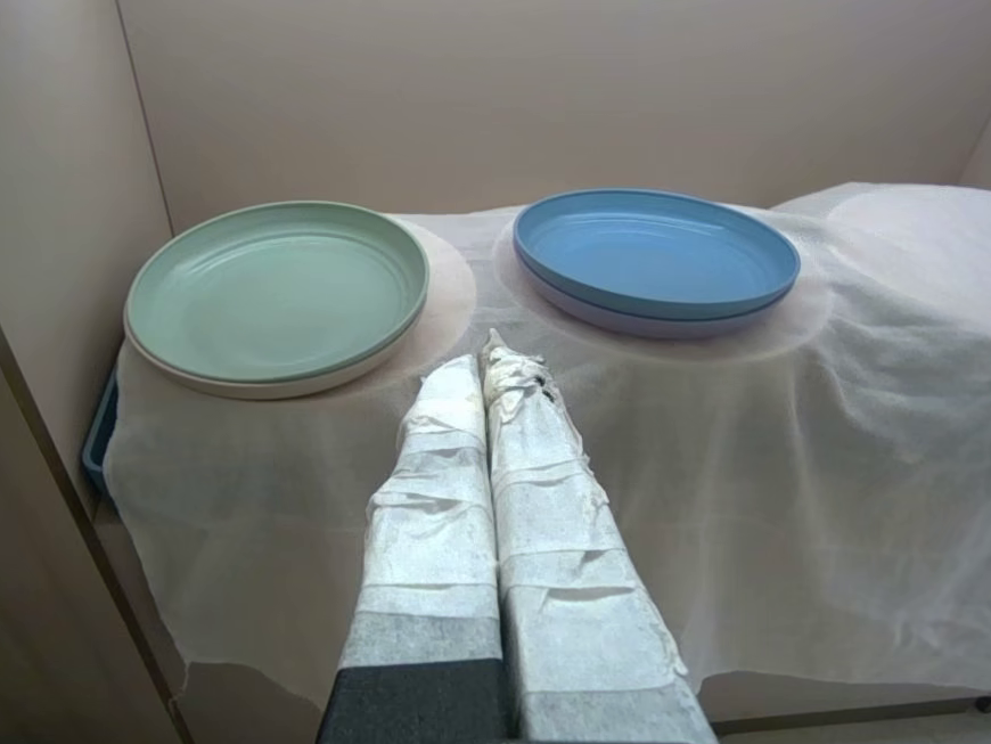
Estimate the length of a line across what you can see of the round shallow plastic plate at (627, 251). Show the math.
Physical size ≈ 19.4 cm
Edge pixels: (515, 239), (798, 270)
Apparent size = √((798 - 515)² + (270 - 239)²) = 285 px
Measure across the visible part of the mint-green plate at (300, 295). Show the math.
Physical size ≈ 19.3 cm
Edge pixels: (125, 309), (426, 285)
Apparent size = √((426 - 125)² + (309 - 285)²) = 302 px
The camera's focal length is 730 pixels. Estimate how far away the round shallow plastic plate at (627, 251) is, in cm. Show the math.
Depth = focal length × physical size / apparent size = 730 × 19.4 / 285 = 49.7 cm
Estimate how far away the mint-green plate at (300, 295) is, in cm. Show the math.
Depth = focal length × physical size / apparent size = 730 × 19.3 / 302 = 46.7 cm
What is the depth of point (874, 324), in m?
0.491
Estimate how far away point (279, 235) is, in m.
0.539
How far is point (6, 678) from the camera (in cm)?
55.4
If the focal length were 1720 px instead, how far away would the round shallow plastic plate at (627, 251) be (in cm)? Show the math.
Depth = focal length × physical size / apparent size = 1720 × 19.4 / 285 = 117.1 cm
